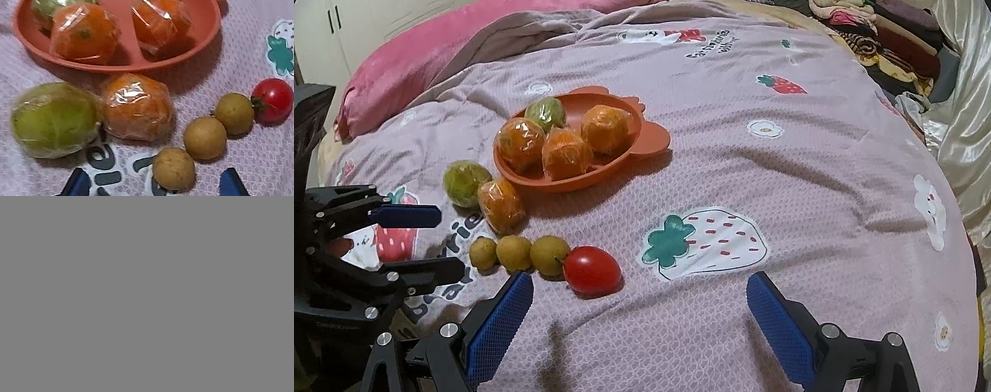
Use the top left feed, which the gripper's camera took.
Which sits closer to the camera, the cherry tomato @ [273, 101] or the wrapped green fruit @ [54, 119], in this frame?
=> The wrapped green fruit
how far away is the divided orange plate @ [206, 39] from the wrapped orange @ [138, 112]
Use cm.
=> 6.7 cm
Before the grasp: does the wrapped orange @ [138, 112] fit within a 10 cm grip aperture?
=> Yes
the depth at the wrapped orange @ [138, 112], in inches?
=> 5.4 in
